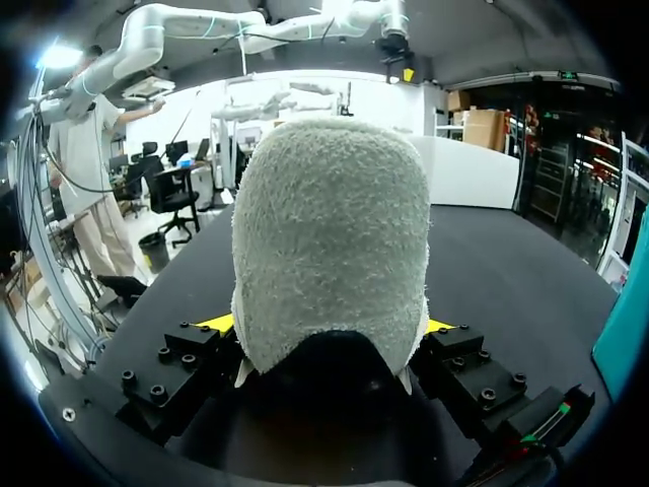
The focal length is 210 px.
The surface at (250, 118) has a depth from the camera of 1.58 metres.
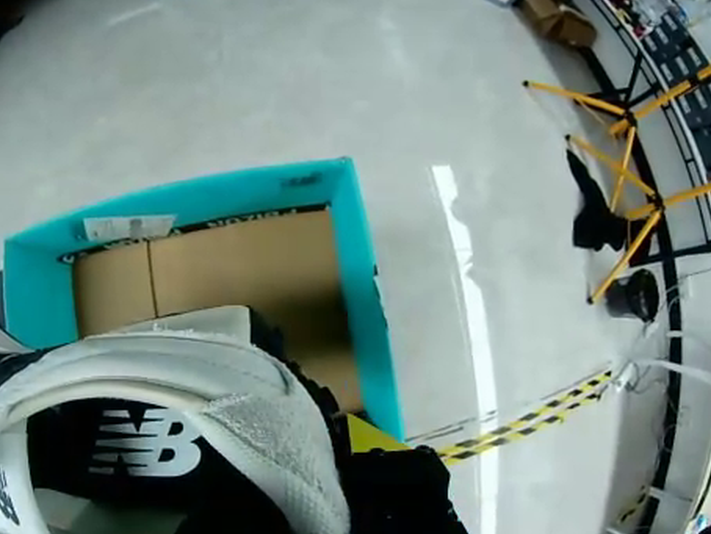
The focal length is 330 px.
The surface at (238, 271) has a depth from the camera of 0.41 metres.
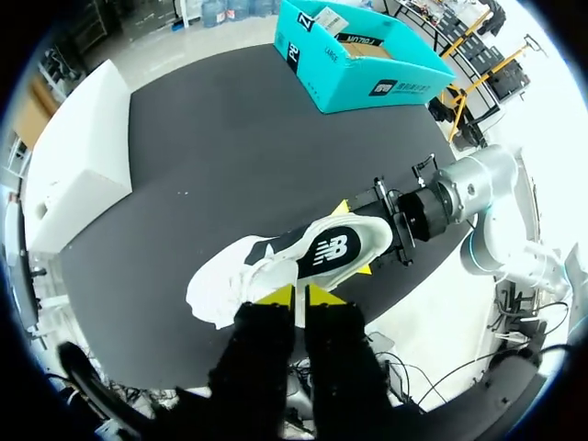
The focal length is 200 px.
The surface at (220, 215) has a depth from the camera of 0.29 metres.
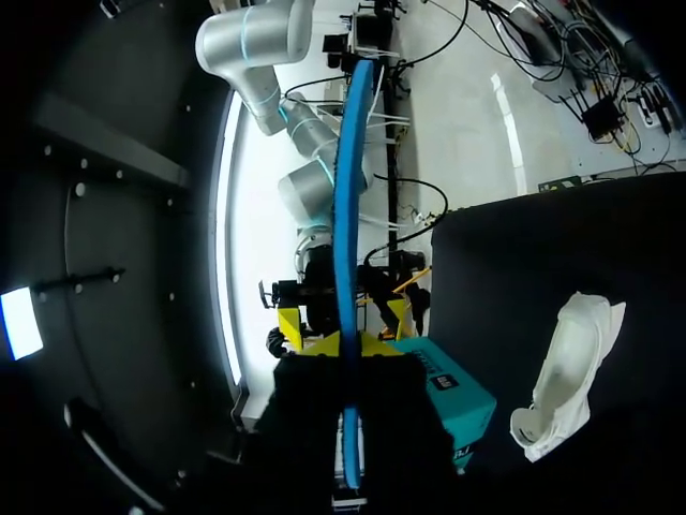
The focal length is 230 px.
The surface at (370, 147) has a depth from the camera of 3.07 metres.
